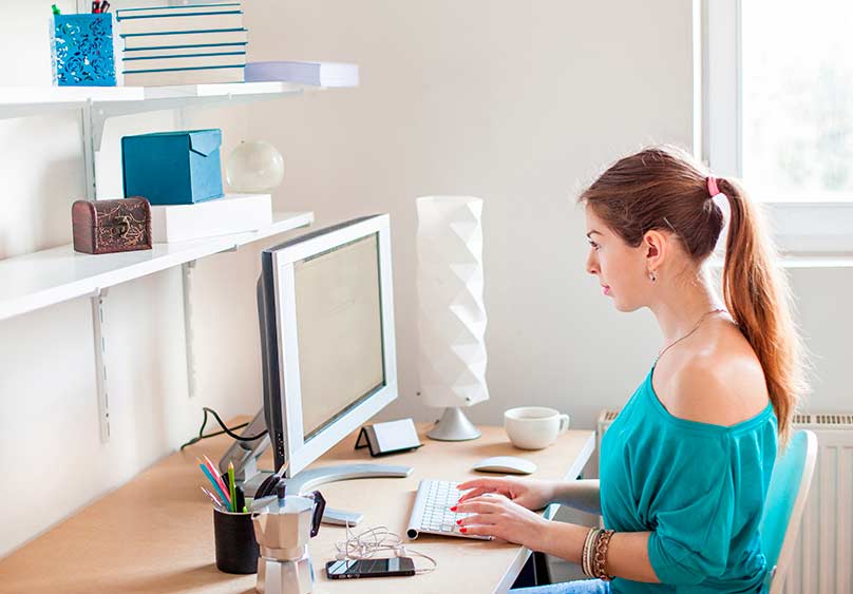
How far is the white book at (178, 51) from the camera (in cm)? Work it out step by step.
Edges: (124, 54), (246, 48)
True span parallel to the image plane ~ 19.5 cm
Span in pixels = sqrt((246 - 124)**2 + (54 - 48)**2) = 122 px
Focal length ~ 1120 px
Depth = focal length * true span / span in pixels = 1120 * 19.5 / 122 = 179.0 cm
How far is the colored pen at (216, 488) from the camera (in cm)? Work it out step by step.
Edges: (202, 462), (228, 509)
True span parallel to the image plane ~ 8.1 cm
Span in pixels = sqrt((228 - 202)**2 + (509 - 462)**2) = 54 px
Depth = focal length * true span / span in pixels = 1120 * 8.1 / 54 = 168.0 cm
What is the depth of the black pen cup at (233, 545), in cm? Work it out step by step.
Edges: (235, 512), (238, 575)
True span parallel to the image plane ~ 9.2 cm
Span in pixels = sqrt((238 - 235)**2 + (575 - 512)**2) = 63 px
Depth = focal length * true span / span in pixels = 1120 * 9.2 / 63 = 163.6 cm
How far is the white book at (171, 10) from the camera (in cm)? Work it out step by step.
Edges: (116, 14), (241, 6)
True span parallel to the image plane ~ 20.3 cm
Span in pixels = sqrt((241 - 116)**2 + (14 - 6)**2) = 125 px
Depth = focal length * true span / span in pixels = 1120 * 20.3 / 125 = 181.9 cm
